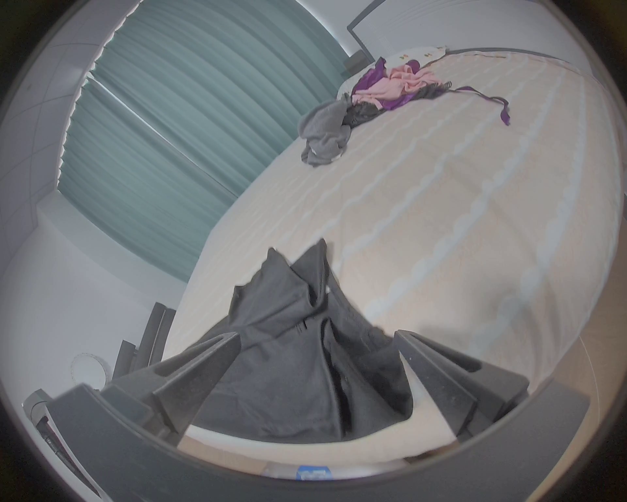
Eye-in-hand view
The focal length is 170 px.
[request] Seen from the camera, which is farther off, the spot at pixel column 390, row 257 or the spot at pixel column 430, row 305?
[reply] the spot at pixel column 390, row 257
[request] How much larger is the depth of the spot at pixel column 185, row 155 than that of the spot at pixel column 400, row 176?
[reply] 100.9 centimetres
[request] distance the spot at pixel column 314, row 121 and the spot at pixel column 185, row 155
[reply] 156.3 centimetres
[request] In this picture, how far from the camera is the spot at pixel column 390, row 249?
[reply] 17.1 centimetres
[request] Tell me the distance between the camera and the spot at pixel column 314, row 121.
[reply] 39.4 centimetres
